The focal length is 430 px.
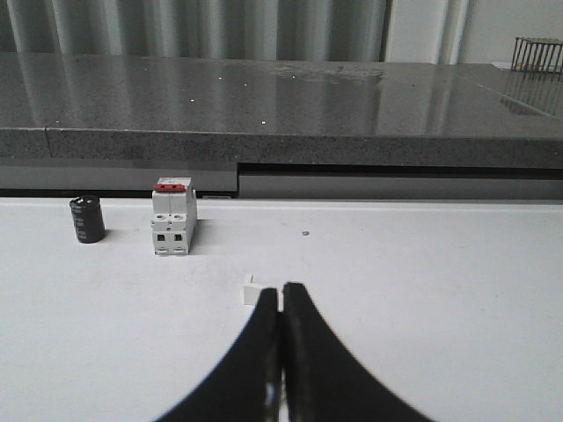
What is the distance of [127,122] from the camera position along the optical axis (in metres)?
0.559

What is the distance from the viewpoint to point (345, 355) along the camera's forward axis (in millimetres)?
79

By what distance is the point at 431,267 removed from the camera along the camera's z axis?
1.506 ft

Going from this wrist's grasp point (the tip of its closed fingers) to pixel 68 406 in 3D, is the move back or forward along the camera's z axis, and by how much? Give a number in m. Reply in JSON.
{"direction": "forward", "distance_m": 0.181}

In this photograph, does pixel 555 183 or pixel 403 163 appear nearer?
pixel 403 163

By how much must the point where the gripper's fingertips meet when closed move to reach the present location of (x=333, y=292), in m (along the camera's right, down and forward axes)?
(0.050, 0.056, 0.300)

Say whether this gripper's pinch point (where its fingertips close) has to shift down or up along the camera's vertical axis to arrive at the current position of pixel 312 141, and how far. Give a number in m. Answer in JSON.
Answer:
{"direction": "up", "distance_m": 0.107}

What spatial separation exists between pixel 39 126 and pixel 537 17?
1.127m

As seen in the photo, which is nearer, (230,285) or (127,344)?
(127,344)

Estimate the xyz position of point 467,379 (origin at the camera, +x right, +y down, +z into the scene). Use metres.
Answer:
(0.142, 0.134, 0.328)

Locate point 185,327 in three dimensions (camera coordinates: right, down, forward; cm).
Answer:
(-7.9, 10.8, 36.9)

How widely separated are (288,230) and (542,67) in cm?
89.0

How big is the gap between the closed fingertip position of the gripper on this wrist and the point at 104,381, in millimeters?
259

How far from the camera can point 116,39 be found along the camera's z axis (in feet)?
3.317

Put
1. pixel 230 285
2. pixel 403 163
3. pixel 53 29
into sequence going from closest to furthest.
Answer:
pixel 230 285 → pixel 403 163 → pixel 53 29

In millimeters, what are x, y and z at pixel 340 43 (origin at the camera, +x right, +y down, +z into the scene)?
(152, -386, 1068)

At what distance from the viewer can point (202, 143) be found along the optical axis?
0.541m

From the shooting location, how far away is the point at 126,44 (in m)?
1.019

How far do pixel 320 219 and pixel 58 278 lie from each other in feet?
0.980

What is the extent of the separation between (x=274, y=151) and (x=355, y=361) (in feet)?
1.576

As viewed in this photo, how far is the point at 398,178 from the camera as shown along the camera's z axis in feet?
1.946

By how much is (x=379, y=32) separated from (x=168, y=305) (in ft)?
2.956

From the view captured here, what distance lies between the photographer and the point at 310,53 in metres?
1.064

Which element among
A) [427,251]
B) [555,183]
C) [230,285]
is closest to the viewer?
[230,285]

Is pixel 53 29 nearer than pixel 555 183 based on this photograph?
No

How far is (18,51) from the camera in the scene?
1.017m

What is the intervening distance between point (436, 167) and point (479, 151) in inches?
2.44
